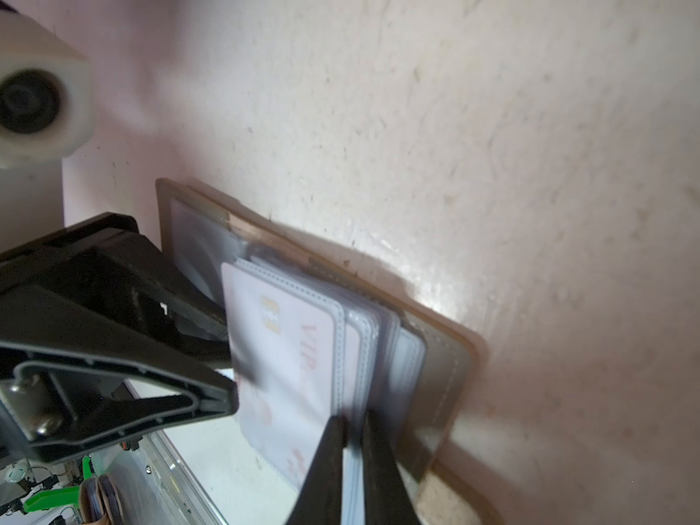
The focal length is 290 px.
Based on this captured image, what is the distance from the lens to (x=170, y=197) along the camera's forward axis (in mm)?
148

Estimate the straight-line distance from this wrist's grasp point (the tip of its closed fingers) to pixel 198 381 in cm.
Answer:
5.5

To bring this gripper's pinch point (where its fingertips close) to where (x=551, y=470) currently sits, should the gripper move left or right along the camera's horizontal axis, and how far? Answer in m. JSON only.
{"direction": "right", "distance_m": 0.048}

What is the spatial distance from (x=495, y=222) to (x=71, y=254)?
152mm

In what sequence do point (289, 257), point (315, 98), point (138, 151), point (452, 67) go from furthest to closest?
point (138, 151) → point (289, 257) → point (315, 98) → point (452, 67)

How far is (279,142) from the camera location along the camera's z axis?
0.311 feet

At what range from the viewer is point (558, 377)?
0.064m

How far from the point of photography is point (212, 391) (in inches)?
4.15

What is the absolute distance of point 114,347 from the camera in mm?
98

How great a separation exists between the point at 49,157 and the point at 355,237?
0.106 metres

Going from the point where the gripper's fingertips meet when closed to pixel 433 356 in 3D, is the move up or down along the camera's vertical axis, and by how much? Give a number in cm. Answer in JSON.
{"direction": "up", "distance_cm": 2.6}

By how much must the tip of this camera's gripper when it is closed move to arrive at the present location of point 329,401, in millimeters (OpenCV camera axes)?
(-7, -8, 0)

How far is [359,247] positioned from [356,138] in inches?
1.12

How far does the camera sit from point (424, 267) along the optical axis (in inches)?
3.03

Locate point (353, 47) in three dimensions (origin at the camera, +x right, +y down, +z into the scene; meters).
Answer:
(0.001, -0.050, 0.072)

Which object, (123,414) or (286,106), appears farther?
(123,414)

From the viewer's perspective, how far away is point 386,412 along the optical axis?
0.297ft

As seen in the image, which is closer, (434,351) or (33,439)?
(434,351)

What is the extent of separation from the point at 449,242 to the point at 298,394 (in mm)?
72

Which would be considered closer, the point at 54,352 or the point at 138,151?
the point at 54,352

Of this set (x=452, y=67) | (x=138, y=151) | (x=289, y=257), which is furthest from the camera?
(x=138, y=151)

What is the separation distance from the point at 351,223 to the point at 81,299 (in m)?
0.121

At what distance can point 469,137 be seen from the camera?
0.203 feet

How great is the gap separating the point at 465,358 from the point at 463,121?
54mm

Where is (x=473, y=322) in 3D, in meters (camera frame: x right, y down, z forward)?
(0.031, 0.014, 0.073)

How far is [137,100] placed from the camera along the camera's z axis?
0.151 metres

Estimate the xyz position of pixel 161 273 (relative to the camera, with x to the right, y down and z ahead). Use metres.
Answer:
(-0.081, 0.005, 0.127)
